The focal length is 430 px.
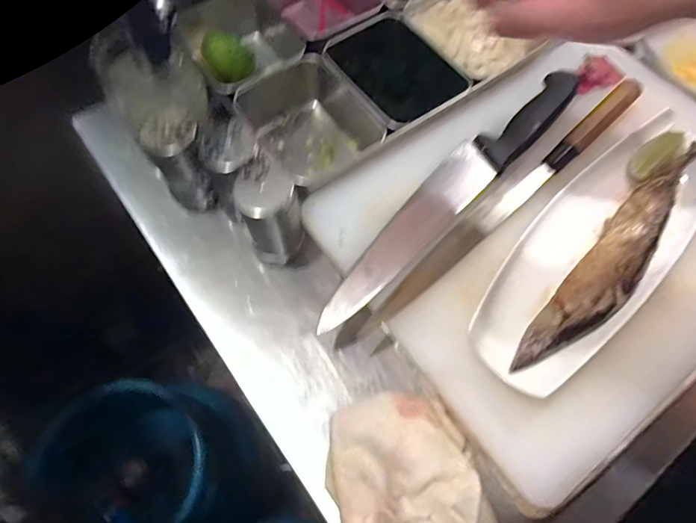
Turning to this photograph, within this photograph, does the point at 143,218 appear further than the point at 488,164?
Yes

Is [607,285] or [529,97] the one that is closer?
[607,285]

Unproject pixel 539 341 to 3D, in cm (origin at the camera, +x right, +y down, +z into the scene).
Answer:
(13.9, 5.8, 31.6)

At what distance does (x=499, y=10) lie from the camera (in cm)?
27.3

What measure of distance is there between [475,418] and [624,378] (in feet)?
0.389

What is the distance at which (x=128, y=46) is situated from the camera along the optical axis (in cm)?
39.6

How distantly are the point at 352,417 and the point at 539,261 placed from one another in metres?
0.193

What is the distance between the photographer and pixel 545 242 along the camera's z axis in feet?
1.169

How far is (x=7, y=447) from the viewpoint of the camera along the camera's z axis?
75.7 centimetres

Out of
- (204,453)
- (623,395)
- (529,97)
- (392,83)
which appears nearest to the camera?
(623,395)

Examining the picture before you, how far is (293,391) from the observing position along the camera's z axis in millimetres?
388

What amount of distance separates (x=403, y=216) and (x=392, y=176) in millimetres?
40

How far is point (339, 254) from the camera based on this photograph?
0.376 metres

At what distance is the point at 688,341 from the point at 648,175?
0.145 meters

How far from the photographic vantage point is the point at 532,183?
1.276ft

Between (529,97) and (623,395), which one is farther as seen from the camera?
(529,97)

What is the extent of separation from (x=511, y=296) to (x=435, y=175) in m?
0.134

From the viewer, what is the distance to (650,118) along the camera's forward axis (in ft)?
1.323

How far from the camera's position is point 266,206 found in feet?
1.155

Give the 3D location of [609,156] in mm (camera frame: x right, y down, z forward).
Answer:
(237, -95, 395)

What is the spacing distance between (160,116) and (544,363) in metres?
0.363

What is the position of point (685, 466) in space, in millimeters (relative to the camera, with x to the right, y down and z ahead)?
(371, 225, 477)

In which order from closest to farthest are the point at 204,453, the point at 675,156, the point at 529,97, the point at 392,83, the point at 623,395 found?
1. the point at 623,395
2. the point at 675,156
3. the point at 529,97
4. the point at 392,83
5. the point at 204,453
